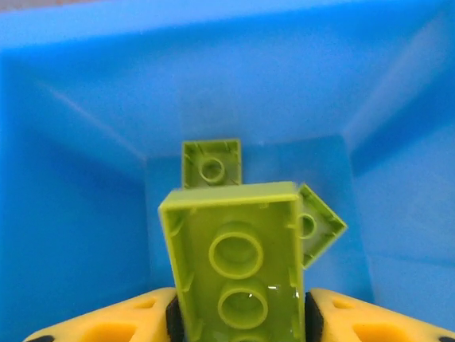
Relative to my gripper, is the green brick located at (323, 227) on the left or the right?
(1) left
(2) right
(2) right
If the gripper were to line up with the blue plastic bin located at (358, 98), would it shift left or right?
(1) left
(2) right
(2) right
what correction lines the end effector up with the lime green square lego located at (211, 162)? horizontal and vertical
Left 1.8 cm; up 1.0 cm
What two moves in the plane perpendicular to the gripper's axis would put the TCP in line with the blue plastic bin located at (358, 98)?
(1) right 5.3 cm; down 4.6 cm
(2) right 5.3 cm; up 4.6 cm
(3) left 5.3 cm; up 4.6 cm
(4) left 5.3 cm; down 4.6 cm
(2) right 5.3 cm; up 4.6 cm
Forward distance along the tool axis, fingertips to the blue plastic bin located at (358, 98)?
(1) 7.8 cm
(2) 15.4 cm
(1) 7.8 cm
